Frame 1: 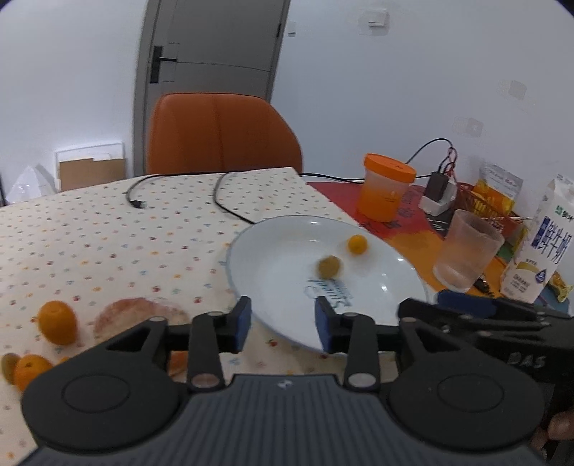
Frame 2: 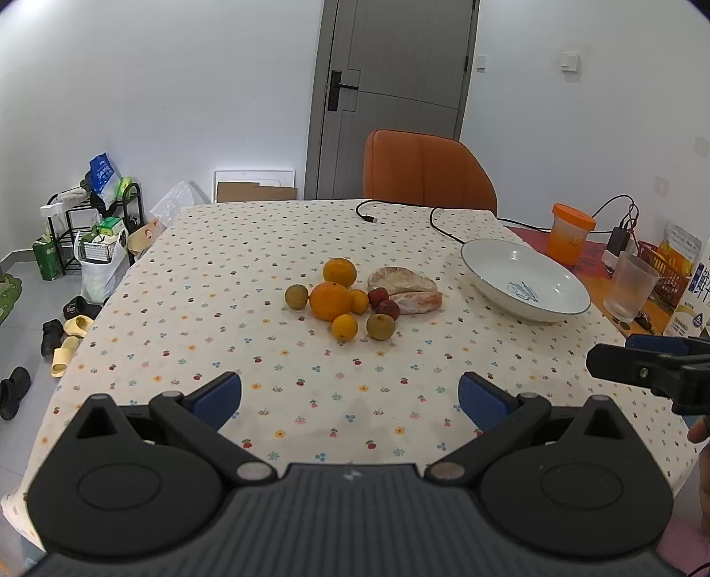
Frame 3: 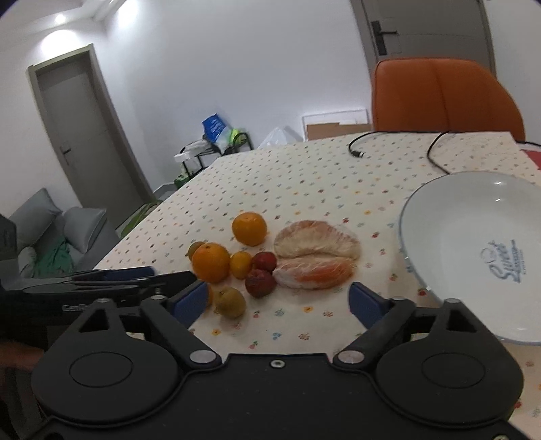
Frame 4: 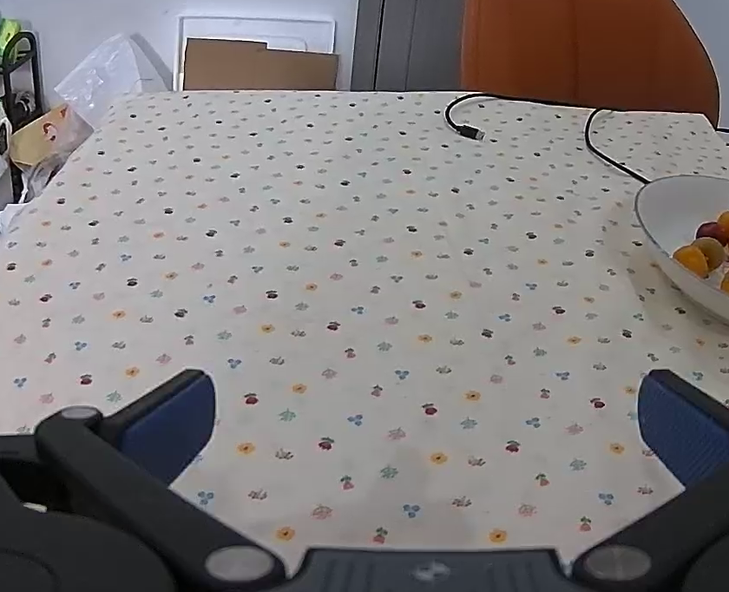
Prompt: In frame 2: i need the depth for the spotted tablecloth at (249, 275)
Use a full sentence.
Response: The range from the camera to the spotted tablecloth at (249, 275) is 39.9 cm.

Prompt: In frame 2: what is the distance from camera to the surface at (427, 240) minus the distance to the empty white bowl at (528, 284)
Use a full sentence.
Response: How much farther the surface at (427, 240) is than the empty white bowl at (528, 284) from the camera: 9.6 cm.

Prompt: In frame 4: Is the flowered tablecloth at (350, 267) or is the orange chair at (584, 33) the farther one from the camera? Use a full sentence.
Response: Of the flowered tablecloth at (350, 267) and the orange chair at (584, 33), the more distant from the viewpoint is the orange chair.

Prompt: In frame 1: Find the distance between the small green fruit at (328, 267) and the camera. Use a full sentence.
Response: By my estimate, the small green fruit at (328, 267) is 28.8 cm from the camera.

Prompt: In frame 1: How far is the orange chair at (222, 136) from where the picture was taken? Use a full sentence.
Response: The depth at the orange chair at (222, 136) is 66.3 cm.

